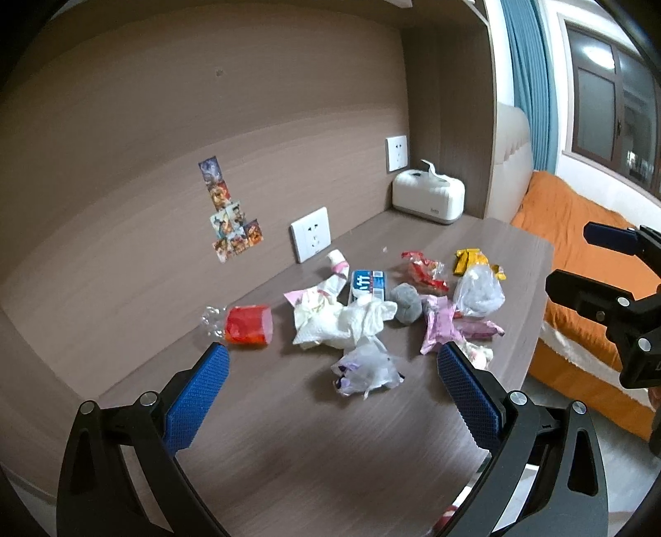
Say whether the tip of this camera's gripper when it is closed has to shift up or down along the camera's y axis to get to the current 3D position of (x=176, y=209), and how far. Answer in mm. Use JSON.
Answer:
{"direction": "up", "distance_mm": 128}

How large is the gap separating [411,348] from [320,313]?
0.129 m

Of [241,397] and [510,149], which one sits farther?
[510,149]

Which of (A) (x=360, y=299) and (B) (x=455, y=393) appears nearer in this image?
(B) (x=455, y=393)

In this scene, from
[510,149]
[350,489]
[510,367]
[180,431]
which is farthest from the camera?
[510,149]

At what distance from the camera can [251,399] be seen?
281 mm

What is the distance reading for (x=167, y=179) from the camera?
267mm

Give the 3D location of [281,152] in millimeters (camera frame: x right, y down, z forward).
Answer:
(-79, -201, 370)

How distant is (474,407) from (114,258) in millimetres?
393

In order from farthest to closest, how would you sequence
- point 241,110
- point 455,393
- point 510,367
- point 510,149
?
1. point 510,149
2. point 241,110
3. point 510,367
4. point 455,393

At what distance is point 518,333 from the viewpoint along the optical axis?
29.4 cm

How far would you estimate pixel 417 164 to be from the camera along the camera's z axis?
61.0 centimetres

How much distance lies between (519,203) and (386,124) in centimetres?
108.2

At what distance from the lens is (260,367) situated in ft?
1.043

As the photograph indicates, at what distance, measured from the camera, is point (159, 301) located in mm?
323

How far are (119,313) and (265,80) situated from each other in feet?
1.345

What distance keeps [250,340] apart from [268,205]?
8.57 inches

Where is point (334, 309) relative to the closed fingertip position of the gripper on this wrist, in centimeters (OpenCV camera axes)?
(0.5, 0.7, 20.1)

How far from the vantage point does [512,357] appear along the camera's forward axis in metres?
0.269

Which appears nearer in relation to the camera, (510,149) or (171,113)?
(171,113)

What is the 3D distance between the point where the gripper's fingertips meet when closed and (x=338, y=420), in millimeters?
173

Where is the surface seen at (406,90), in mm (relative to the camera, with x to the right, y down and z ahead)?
(192, -475, 496)

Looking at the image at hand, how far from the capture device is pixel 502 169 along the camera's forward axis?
0.736 metres

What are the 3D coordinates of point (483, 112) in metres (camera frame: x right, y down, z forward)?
(0.338, -0.367, 0.399)

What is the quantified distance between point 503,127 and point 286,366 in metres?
1.121

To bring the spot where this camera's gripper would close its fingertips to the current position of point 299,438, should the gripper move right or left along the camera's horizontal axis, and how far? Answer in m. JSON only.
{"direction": "left", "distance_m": 0.034}

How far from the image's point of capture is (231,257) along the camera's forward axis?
1.280 feet
